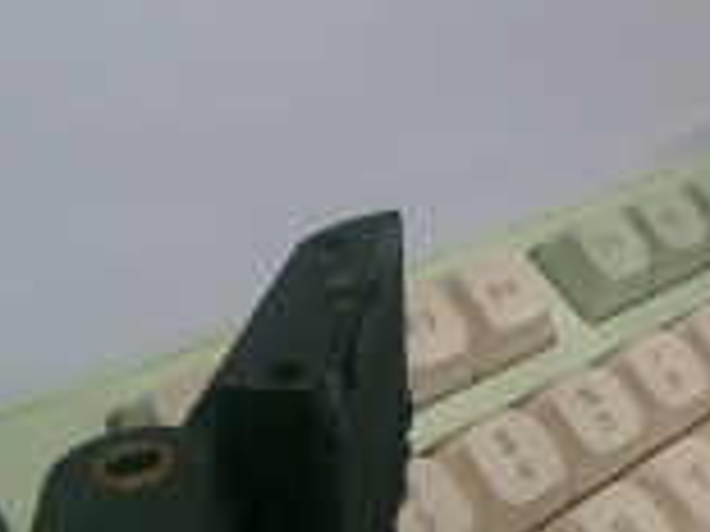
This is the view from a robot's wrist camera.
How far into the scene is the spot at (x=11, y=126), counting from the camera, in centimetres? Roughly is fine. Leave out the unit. 24
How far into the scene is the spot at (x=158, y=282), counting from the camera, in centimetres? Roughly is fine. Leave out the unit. 21
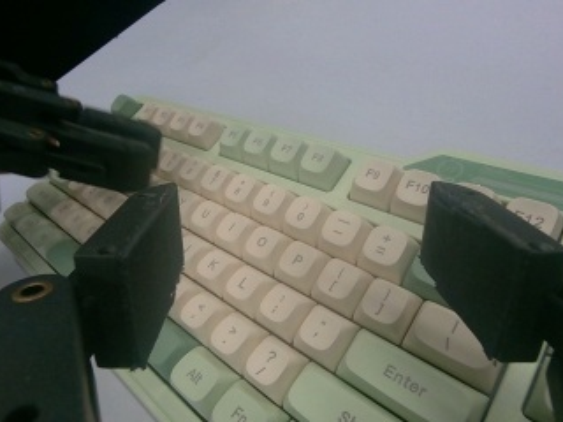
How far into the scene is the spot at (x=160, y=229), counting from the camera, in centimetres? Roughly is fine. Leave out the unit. 9
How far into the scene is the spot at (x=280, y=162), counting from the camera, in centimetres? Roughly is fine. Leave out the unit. 18
